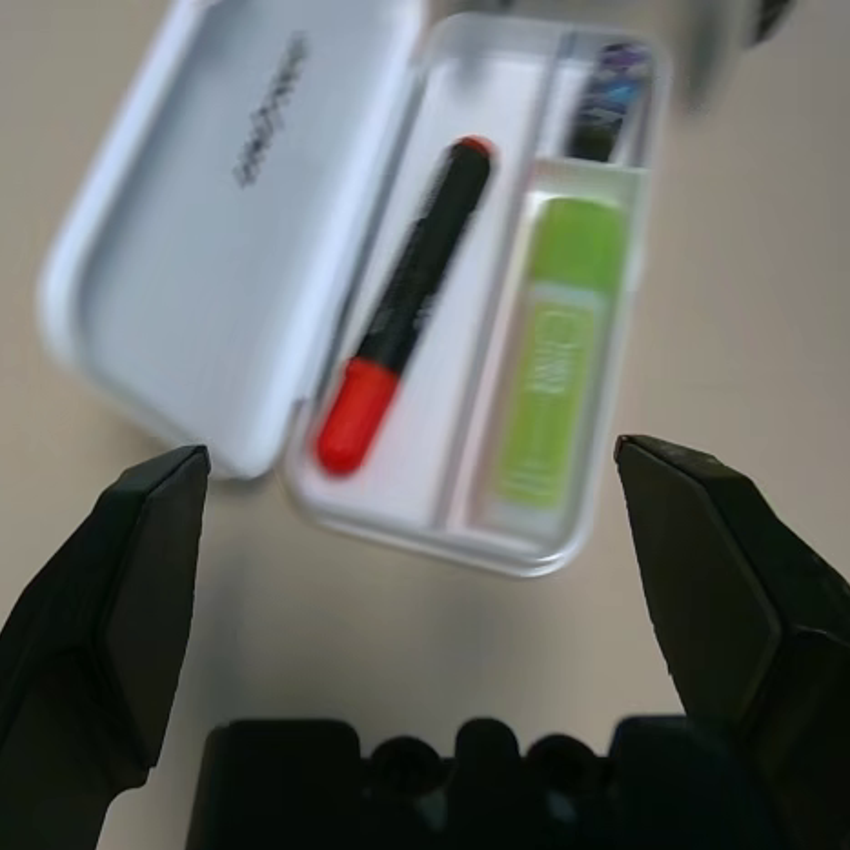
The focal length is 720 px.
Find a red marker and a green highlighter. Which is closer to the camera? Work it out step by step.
Red marker: pixel (374, 372), depth ≈ 21.0 cm
Green highlighter: pixel (581, 235), depth ≈ 23.3 cm
Comparison: 21.0 < 23.3
Closer to the camera: red marker
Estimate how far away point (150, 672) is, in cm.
9.2
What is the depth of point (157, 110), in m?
0.147
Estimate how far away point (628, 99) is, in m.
0.256
